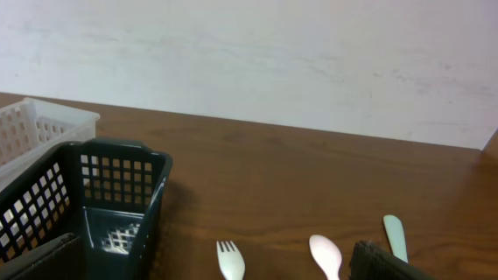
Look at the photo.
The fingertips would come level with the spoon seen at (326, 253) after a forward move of 16.5 centimeters.
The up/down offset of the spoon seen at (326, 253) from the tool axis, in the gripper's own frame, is 15.2 centimeters down.
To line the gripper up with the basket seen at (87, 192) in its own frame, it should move 15.1 centimeters to the left and 10.5 centimeters down.
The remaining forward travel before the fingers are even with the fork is 14.8 centimeters.
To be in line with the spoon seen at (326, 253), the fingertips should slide 11.9 centimeters to the right.
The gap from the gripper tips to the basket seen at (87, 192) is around 28.0 centimeters.
